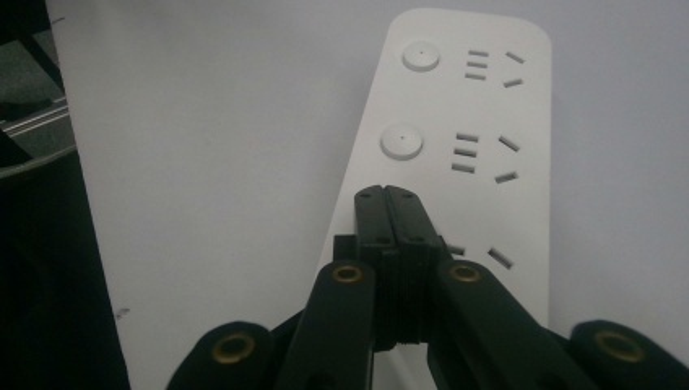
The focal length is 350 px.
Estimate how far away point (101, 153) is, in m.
0.171
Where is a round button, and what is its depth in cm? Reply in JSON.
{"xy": [400, 140], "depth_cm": 12.4}
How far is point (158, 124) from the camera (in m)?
0.177
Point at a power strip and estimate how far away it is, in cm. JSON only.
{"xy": [452, 142], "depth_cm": 12.5}
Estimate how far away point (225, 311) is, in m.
0.134
